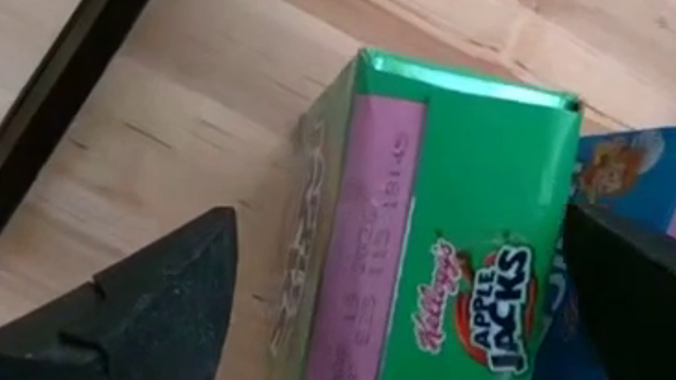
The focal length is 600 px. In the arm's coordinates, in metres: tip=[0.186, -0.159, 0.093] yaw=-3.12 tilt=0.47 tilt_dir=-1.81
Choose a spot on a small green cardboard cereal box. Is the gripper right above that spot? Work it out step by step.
Small green cardboard cereal box: pixel (438, 147)
Where the gripper would land: (412, 223)
Error right in the picture: about 0.001 m
Error up in the picture: about 0.013 m
Picture right, in the arm's axes = (cos(yaw), sin(yaw)) = (cos(-3.12), sin(-3.12)) = (-1.000, -0.022)
Picture up, in the arm's axes = (-sin(yaw), cos(yaw)) = (0.022, -1.000)
Move = error right * picture right + error up * picture up = 0.001 * (-1.000, -0.022) + 0.013 * (0.022, -1.000) = (-0.001, -0.013) m
New position = tip + move = (0.186, -0.159) + (-0.001, -0.013) = (0.185, -0.172) m
Distance to move = sqrt((-0.001)^2 + (-0.013)^2) = 0.013 m
Lined up (within 0.02 m)? 0.013 < 0.02, so yes
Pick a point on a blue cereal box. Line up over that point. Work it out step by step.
Blue cereal box: pixel (660, 175)
Where the gripper would land: (412, 223)
Error right in the picture: about 0.048 m
Error up in the picture: about 0.009 m
Picture right, in the arm's axes = (cos(yaw), sin(yaw)) = (cos(-3.12), sin(-3.12)) = (-1.000, -0.022)
Picture up, in the arm's axes = (-sin(yaw), cos(yaw)) = (0.022, -1.000)
Move = error right * picture right + error up * picture up = 0.048 * (-1.000, -0.022) + 0.009 * (0.022, -1.000) = (-0.048, -0.010) m
New position = tip + move = (0.186, -0.159) + (-0.048, -0.010) = (0.138, -0.169) m
Distance to move = sqrt((-0.048)^2 + (-0.010)^2) = 0.049 m
Lined up before moving (within 0.02 m)? 0.049 >= 0.02, so no
